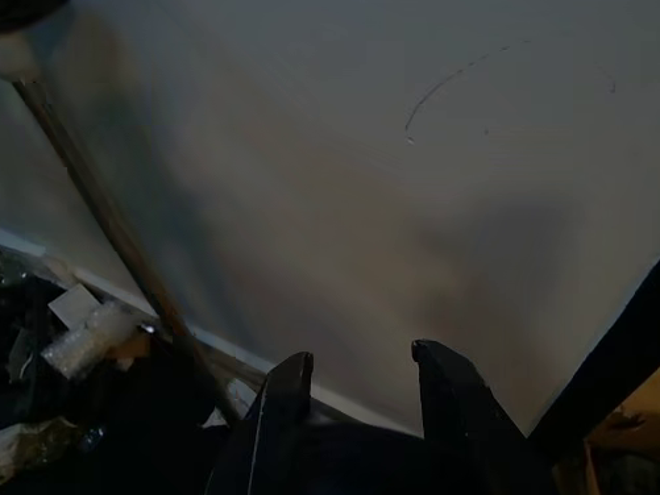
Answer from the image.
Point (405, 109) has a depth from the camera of 29.8 cm.
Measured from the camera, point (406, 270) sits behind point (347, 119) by 8.5 cm.
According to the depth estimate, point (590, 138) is 25.9 cm from the camera.
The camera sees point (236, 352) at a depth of 74.4 cm.
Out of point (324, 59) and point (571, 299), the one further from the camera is point (571, 299).
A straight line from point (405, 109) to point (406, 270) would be 14.5 cm long.
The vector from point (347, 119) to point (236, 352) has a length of 49.7 cm.
